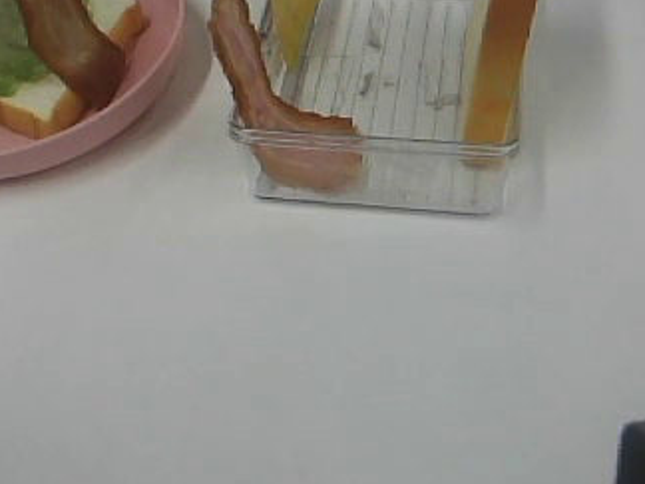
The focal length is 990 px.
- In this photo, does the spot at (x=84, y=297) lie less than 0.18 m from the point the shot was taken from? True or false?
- False.
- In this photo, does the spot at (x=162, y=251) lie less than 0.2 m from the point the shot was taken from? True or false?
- False.
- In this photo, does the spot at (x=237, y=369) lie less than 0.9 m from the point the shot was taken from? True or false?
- True.
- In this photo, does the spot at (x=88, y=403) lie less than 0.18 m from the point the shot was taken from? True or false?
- False.
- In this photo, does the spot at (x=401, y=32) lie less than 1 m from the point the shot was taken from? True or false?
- True.
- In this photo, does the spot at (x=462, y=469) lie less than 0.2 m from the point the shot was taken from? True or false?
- False.
